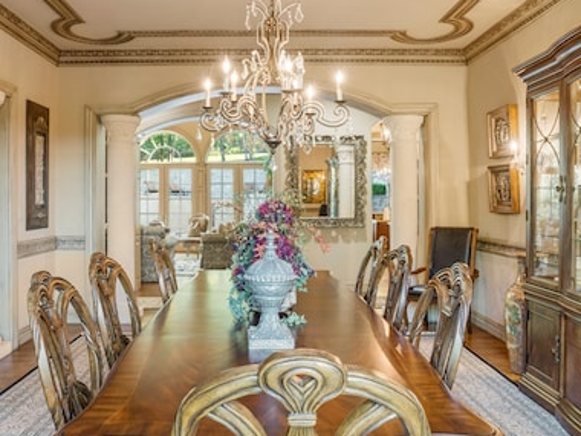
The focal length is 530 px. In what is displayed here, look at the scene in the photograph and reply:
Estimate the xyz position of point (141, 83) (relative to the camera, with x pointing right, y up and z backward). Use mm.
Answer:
(-1582, 1426, -5470)

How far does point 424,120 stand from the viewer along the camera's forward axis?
565 cm

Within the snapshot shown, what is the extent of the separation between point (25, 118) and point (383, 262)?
358cm

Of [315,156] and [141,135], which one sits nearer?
[315,156]

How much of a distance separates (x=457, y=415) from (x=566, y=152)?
2238mm

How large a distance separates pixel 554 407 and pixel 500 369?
0.86 metres

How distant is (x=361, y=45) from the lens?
5.34 meters

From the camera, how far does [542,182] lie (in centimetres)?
340

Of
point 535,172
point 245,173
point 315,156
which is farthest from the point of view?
point 245,173

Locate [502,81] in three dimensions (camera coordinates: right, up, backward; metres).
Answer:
(1.90, 1.23, -4.79)

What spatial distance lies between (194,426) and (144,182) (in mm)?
13216

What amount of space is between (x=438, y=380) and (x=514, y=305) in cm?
258

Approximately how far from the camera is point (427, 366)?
176 cm

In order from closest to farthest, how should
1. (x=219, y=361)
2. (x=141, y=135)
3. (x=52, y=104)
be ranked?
(x=219, y=361) → (x=52, y=104) → (x=141, y=135)

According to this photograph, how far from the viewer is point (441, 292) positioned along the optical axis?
1.83 m

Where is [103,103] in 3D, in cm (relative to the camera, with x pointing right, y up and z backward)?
(-198, 121, -545)

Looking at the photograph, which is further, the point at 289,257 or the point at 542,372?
the point at 542,372

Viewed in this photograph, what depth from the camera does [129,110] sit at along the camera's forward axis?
17.9 ft

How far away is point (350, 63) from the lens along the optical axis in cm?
551

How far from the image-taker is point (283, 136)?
3084mm

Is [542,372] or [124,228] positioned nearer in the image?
[542,372]

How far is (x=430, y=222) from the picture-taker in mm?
5631

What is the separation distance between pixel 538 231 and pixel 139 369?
2768mm
